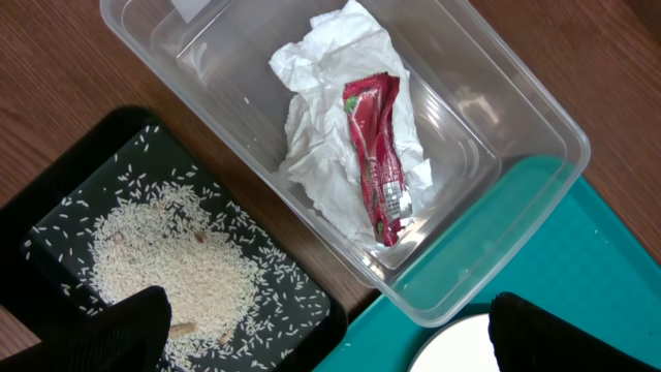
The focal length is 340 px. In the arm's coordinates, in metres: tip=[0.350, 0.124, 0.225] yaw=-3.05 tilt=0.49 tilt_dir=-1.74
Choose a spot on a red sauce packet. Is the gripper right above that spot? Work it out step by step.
Red sauce packet: pixel (370, 93)
Spot straight below the gripper: (298, 224)
Offset right in the picture ≈ 0.055 m
Offset up in the picture ≈ 0.113 m
Picture right, in the arm's axes = (cos(yaw), sin(yaw)) = (cos(-3.05), sin(-3.05)) = (-0.996, -0.091)
Picture up, in the arm's axes = (-sin(yaw), cos(yaw)) = (0.091, -0.996)
Move = offset right × picture right + offset up × picture up = 0.055 × (-0.996, -0.091) + 0.113 × (0.091, -0.996) = (-0.044, -0.118) m
Target = tip + move = (0.350, 0.124) + (-0.044, -0.118) = (0.306, 0.006) m
Length of the move = √((-0.044)² + (-0.118)²) = 0.126 m
Lined up (within 0.02 m)? 0.126 ≥ 0.02, so no
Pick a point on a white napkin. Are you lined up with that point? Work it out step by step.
White napkin: pixel (345, 52)
Spot straight below the gripper: (298, 224)
Offset right in the picture ≈ 0.037 m
Offset up in the picture ≈ 0.153 m
Picture right, in the arm's axes = (cos(yaw), sin(yaw)) = (cos(-3.05), sin(-3.05)) = (-0.996, -0.091)
Picture up, in the arm's axes = (-sin(yaw), cos(yaw)) = (0.091, -0.996)
Move = offset right × picture right + offset up × picture up = 0.037 × (-0.996, -0.091) + 0.153 × (0.091, -0.996) = (-0.023, -0.156) m
Target = tip + move = (0.350, 0.124) + (-0.023, -0.156) = (0.327, -0.032) m
Length of the move = √((-0.023)² + (-0.156)²) = 0.158 m
Lined up (within 0.02 m)? 0.158 ≥ 0.02, so no
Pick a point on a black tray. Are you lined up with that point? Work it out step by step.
Black tray: pixel (79, 184)
Spot straight below the gripper: (298, 224)
Offset right in the picture ≈ -0.197 m
Offset up in the picture ≈ 0.036 m
Picture right, in the arm's axes = (cos(yaw), sin(yaw)) = (cos(-3.05), sin(-3.05)) = (-0.996, -0.091)
Picture up, in the arm's axes = (-sin(yaw), cos(yaw)) = (0.091, -0.996)
Move = offset right × picture right + offset up × picture up = -0.197 × (-0.996, -0.091) + 0.036 × (0.091, -0.996) = (0.199, -0.018) m
Target = tip + move = (0.350, 0.124) + (0.199, -0.018) = (0.549, 0.106) m
Length of the move = √(0.199² + (-0.018)²) = 0.200 m
Lined up (within 0.02 m)? 0.200 ≥ 0.02, so no
